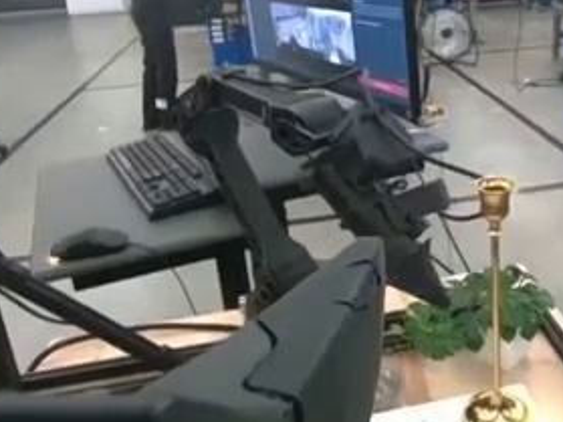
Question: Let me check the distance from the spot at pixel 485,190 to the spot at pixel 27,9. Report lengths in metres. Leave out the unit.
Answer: 6.92

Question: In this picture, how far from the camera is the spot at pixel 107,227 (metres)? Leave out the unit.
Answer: 1.31

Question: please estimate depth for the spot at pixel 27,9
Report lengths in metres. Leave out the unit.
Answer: 6.66

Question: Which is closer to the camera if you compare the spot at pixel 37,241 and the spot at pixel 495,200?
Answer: spot at pixel 495,200

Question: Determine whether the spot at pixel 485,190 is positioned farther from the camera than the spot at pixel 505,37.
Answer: no

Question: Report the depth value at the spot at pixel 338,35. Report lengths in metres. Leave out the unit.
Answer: 1.25

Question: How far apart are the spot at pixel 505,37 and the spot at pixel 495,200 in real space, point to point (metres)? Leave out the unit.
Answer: 6.25

